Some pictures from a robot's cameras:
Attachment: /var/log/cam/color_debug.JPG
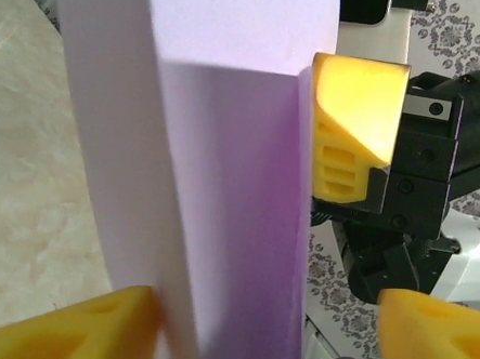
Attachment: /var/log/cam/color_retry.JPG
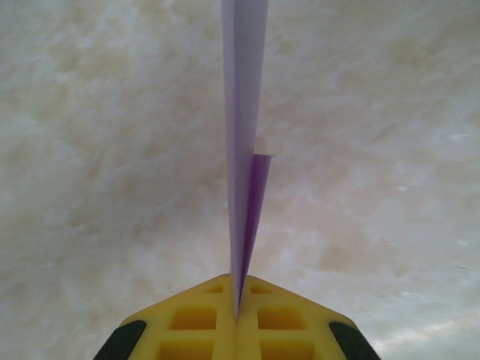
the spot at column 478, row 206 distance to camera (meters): 0.211
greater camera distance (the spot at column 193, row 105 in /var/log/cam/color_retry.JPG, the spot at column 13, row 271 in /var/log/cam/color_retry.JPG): spot at column 13, row 271 in /var/log/cam/color_retry.JPG
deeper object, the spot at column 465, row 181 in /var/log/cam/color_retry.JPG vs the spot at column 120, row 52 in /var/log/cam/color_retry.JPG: spot at column 120, row 52 in /var/log/cam/color_retry.JPG
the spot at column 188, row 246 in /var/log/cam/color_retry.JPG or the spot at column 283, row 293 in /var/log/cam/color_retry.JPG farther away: spot at column 188, row 246 in /var/log/cam/color_retry.JPG
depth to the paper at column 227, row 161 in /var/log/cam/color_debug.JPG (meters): 0.080
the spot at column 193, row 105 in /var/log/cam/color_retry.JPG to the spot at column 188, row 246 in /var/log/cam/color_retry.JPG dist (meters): 0.142
